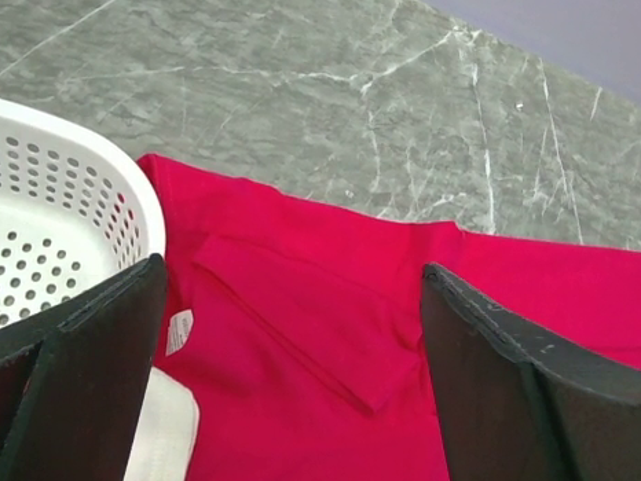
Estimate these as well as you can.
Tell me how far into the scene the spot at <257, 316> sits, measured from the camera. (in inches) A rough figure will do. 15 in
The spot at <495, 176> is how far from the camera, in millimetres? 534 mm
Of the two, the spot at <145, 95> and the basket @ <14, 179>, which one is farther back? the spot at <145, 95>
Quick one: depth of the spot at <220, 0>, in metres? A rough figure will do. 0.48 m
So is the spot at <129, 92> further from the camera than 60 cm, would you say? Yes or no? no
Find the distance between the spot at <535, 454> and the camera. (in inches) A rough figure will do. 3 in
